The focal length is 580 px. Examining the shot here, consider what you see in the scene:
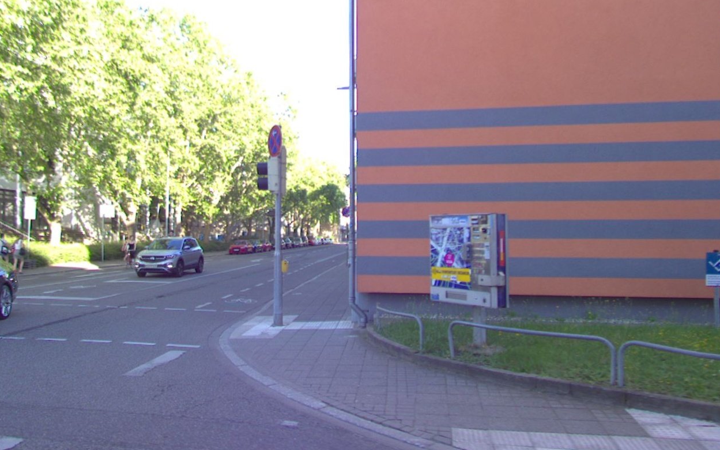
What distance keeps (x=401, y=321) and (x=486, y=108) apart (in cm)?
345

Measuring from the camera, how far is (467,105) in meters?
9.20

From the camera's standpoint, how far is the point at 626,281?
29.7 feet

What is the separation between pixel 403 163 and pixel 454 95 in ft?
4.26

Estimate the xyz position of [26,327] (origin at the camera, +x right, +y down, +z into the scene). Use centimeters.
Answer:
(-598, 180, 966)

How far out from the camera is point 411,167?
922 cm

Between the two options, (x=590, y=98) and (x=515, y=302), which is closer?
(x=515, y=302)

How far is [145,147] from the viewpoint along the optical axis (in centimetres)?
4063

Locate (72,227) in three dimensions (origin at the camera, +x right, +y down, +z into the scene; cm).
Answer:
(-2486, 22, 4710)

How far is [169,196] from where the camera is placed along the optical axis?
151ft

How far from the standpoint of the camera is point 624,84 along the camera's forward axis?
9.13 meters

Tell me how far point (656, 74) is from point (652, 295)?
317 centimetres

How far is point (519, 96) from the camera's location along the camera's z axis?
9196 mm

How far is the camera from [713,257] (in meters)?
9.02

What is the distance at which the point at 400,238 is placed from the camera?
30.2ft

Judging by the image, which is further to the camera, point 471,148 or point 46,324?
point 46,324

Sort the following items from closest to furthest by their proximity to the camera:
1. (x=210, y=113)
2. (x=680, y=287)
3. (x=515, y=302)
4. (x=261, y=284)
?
(x=515, y=302) < (x=680, y=287) < (x=261, y=284) < (x=210, y=113)

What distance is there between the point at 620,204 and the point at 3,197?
52905mm

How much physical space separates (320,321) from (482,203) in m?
3.90

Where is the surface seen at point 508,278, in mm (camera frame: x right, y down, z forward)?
(1568, 559, 6455)

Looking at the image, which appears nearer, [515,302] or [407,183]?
[515,302]

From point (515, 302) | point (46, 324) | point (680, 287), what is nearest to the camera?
point (515, 302)

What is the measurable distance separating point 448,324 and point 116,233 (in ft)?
166
